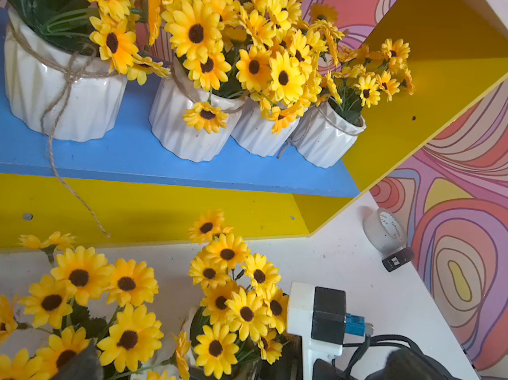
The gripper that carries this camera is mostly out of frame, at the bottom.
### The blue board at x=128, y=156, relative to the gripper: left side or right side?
I'd say left.

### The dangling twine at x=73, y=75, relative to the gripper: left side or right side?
I'd say left.

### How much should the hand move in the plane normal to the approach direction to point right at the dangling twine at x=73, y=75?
The sideways and vertical offset from the gripper's axis to the dangling twine at x=73, y=75 is 12.5 cm left and 6.8 cm up.

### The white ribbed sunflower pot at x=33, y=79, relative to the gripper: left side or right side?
I'd say left.

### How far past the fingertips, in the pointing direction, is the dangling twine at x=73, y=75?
17.0 cm forward.

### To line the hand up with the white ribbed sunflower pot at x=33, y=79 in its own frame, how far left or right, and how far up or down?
Move the gripper 15.4 cm left and 6.6 cm up.

